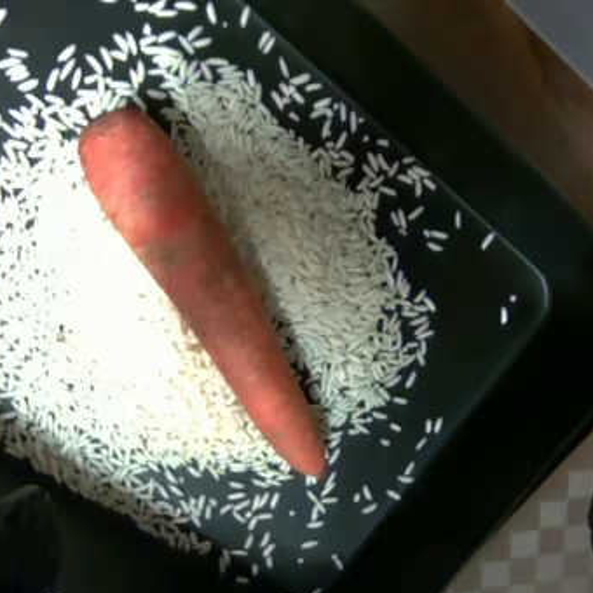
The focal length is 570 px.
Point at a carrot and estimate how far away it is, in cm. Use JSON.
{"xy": [203, 286], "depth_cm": 16.7}
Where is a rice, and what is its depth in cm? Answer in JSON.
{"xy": [82, 349], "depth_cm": 19.0}
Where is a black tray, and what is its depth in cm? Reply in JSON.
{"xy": [565, 332], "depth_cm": 20.8}
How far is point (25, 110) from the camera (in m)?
0.17
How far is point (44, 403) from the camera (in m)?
0.19
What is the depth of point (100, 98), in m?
0.18
